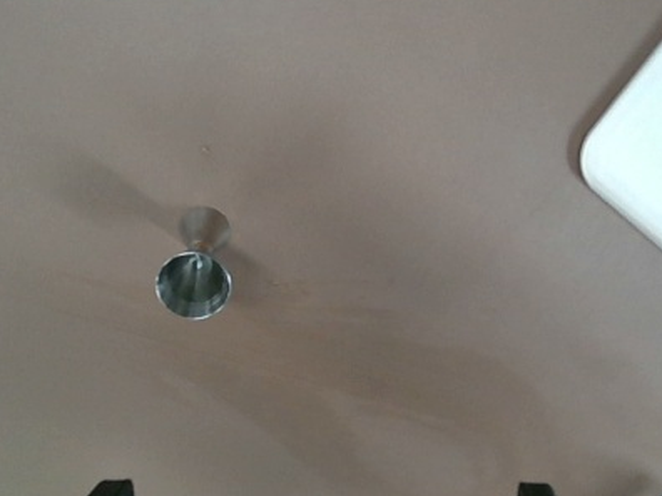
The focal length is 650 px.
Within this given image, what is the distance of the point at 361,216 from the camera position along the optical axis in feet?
1.786

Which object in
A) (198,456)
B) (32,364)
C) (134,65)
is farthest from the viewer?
(198,456)

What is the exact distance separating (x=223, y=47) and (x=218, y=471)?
15.10 inches

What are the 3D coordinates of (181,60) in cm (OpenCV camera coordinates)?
(-11.0, -13.8, 48.9)

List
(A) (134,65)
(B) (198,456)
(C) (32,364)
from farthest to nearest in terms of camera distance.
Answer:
1. (B) (198,456)
2. (C) (32,364)
3. (A) (134,65)

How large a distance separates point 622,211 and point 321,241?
0.882ft

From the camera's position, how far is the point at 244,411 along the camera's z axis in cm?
59.5

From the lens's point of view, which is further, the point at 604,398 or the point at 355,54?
the point at 604,398

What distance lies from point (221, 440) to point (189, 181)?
24.6 cm

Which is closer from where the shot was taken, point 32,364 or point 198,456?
point 32,364

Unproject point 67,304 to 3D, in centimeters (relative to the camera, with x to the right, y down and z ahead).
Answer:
(-21.6, 4.7, 54.3)

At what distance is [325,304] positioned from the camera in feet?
1.861

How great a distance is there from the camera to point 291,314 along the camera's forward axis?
56.7 cm

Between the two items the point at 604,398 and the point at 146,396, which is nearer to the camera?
the point at 146,396

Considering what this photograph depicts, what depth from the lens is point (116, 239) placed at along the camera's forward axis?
0.529m

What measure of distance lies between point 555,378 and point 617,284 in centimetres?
10.9

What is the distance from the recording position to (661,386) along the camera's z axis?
64.0cm

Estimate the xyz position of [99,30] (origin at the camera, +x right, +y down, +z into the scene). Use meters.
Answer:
(-0.165, -0.155, 0.477)

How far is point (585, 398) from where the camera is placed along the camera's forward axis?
0.634 meters

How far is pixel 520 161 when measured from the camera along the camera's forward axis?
0.542 metres

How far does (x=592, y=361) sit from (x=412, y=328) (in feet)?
0.626

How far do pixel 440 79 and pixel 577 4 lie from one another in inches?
4.82

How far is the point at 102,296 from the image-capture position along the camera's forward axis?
54.4 centimetres
